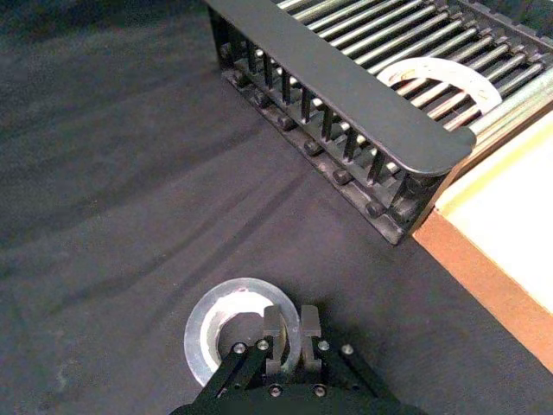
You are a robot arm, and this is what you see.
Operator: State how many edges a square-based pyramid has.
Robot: A square-based pyramid has eight edges.
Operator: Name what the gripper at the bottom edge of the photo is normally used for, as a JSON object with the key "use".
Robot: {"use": "grasping and holding objects"}
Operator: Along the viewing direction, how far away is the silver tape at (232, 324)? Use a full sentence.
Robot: The scene depth at the silver tape at (232, 324) is 7.4 inches.
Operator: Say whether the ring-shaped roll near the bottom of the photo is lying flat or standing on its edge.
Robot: The roll is lying flat.
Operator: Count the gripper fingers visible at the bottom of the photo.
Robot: There are two gripper fingers visible.
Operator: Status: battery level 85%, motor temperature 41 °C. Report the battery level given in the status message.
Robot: The battery level is 85%.
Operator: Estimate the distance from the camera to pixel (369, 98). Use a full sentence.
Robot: From where the picture was taken, pixel (369, 98) is about 6.1 inches away.
